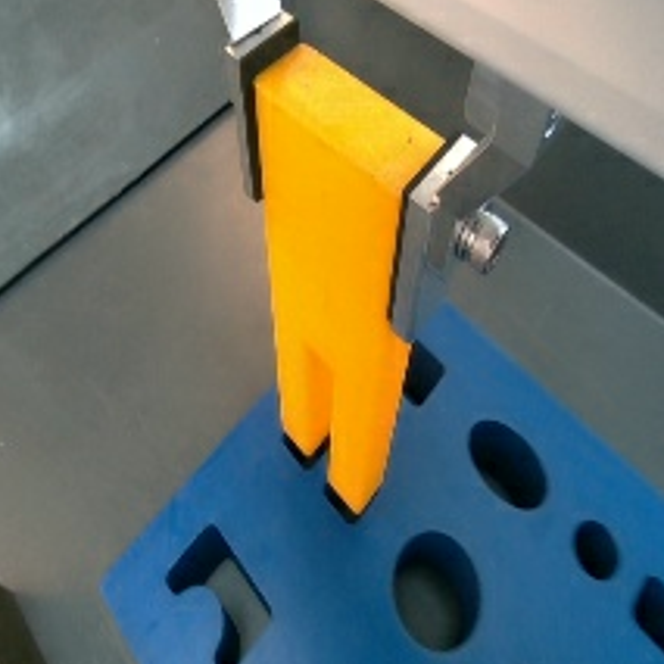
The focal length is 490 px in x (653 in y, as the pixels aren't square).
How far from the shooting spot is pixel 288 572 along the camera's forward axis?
9.37 inches

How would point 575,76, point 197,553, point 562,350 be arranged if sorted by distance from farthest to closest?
point 562,350 → point 197,553 → point 575,76

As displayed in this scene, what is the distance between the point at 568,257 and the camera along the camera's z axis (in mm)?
388

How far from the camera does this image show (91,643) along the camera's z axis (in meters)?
0.27

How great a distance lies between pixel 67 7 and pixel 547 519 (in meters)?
0.46

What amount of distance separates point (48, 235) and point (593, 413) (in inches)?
16.86

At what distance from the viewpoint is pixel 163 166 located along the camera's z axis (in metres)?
0.44

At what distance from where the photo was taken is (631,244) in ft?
1.17

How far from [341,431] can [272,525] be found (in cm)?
8.0

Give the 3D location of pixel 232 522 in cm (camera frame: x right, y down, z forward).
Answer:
(-5.2, 7.4, 24.8)

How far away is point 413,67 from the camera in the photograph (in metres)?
0.42

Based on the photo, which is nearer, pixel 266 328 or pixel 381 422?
pixel 381 422

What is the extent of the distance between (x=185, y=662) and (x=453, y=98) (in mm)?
362

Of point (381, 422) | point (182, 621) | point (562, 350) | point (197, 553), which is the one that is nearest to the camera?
point (381, 422)

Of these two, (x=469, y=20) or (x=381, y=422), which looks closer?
(x=469, y=20)

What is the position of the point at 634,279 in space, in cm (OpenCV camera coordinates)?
(22.3, -2.9, 36.5)

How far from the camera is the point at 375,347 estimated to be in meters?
0.14

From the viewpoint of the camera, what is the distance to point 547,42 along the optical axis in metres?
0.07

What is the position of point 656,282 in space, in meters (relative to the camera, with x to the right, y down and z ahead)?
(0.231, -0.027, 0.354)

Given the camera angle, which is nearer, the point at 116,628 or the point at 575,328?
the point at 116,628

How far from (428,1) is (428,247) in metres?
0.04

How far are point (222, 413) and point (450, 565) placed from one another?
16.2 cm

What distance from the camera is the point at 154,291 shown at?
0.38 meters
